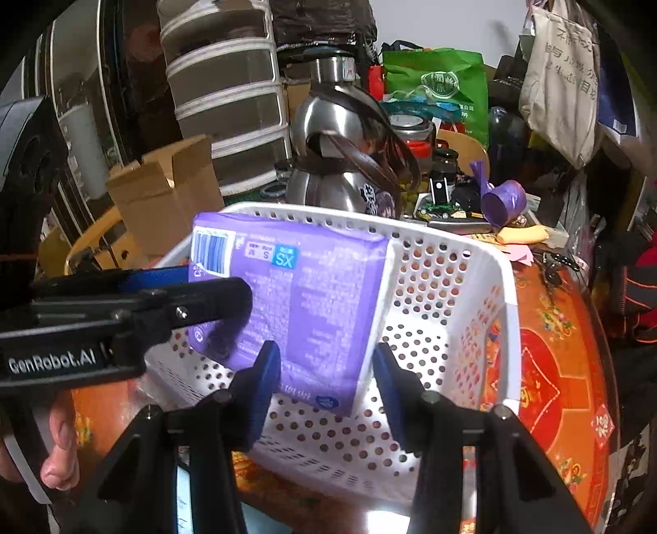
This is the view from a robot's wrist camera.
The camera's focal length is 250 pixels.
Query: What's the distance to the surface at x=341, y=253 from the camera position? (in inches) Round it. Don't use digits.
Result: Four inches.
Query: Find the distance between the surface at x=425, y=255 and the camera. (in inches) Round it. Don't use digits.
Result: Nine inches.
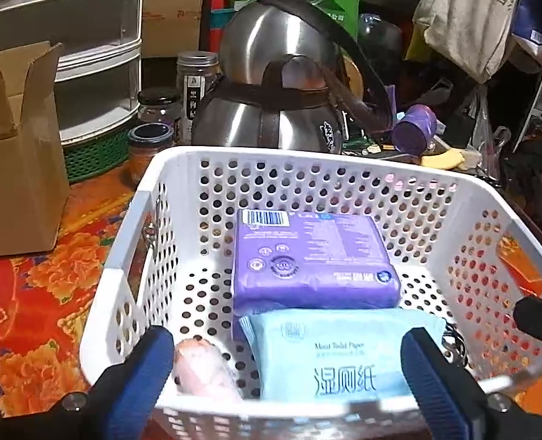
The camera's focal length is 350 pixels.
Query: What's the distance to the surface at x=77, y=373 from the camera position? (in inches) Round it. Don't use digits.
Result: Nine inches.
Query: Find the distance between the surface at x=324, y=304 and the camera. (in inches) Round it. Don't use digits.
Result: Nine inches.
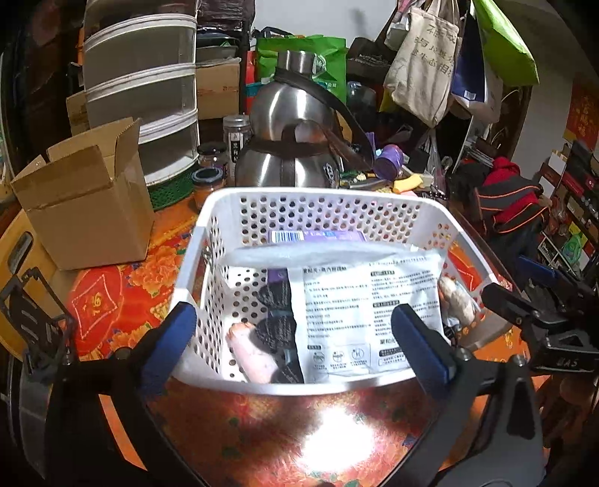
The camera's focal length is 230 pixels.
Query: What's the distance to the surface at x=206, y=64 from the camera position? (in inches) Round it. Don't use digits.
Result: Twenty-two inches.
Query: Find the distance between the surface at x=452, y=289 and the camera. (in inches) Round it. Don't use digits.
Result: Seven inches.
